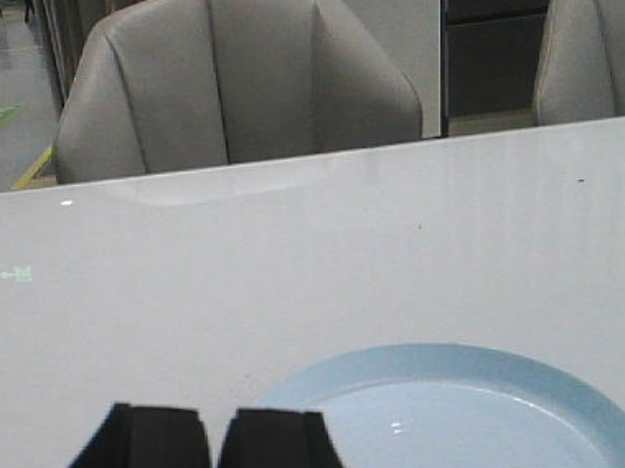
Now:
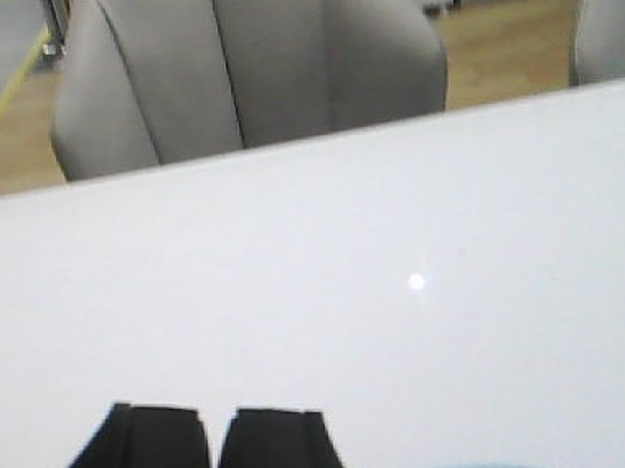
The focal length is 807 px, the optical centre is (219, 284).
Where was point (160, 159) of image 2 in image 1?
hidden
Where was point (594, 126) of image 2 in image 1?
[549, 147]
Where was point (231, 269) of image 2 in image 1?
[208, 235]
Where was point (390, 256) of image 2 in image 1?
[355, 226]
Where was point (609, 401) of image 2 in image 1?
[544, 313]
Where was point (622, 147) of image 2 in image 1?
[572, 159]
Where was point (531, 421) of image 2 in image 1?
[472, 325]
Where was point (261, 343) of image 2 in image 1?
[230, 280]
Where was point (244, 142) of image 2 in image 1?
hidden
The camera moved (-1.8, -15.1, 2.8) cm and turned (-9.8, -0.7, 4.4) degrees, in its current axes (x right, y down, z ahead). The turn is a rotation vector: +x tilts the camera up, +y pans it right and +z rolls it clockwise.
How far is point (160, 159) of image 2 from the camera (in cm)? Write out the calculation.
In image 1: hidden, so can't triangulate
Depth by eye ≈ 106.6 cm
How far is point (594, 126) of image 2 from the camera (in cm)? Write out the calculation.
In image 1: (549, 147)
Lens distortion: small
Without the rotation = (549, 147) rotated by (9.8, 0.7, -4.4) degrees = (559, -29)
Disparity in y = -29 - 126 = -155 px
Pixels from centre = -29 - 284 = -313 px
Depth = (focal length * move down - pixels from centre * move ahead) / disparity = (807 * (-15.1) - (-313) * 2.8) / (-155) = (-12185.7 - (-876.4)) / (-155) = -11309.3 / (-155) = 73.0 cm
